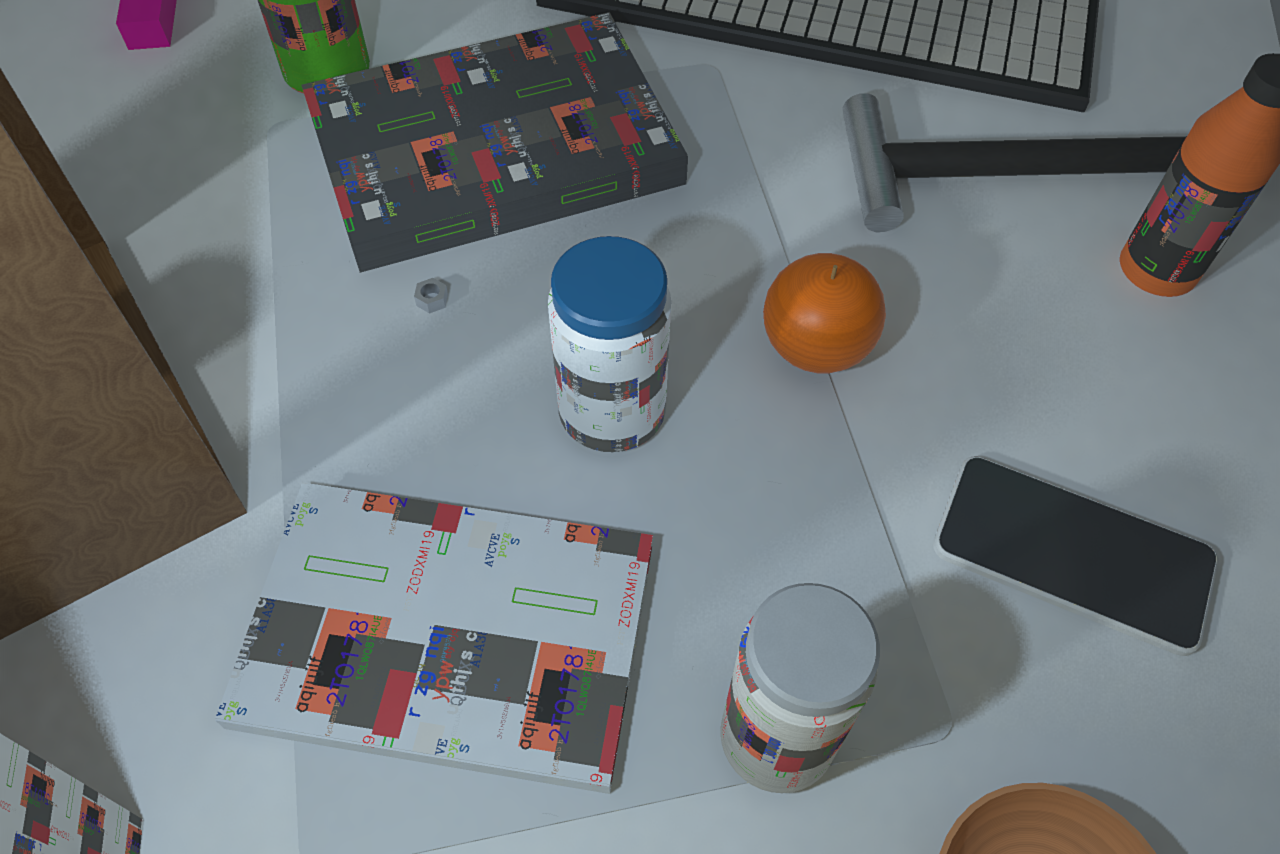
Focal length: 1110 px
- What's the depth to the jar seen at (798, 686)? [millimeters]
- 453 mm
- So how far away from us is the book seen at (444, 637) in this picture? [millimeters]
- 591 mm
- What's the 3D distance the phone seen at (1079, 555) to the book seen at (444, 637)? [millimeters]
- 360 mm
